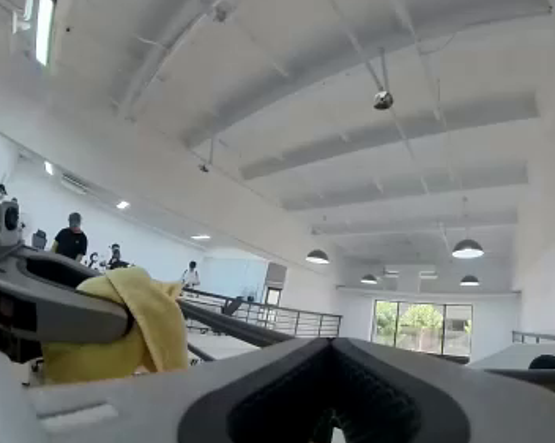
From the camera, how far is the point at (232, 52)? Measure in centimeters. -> 258.2 centimeters
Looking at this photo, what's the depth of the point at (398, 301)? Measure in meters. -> 5.415 meters
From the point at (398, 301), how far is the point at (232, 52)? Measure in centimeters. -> 621.6 centimeters
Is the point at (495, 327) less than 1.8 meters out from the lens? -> no
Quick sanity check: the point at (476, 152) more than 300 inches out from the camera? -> no
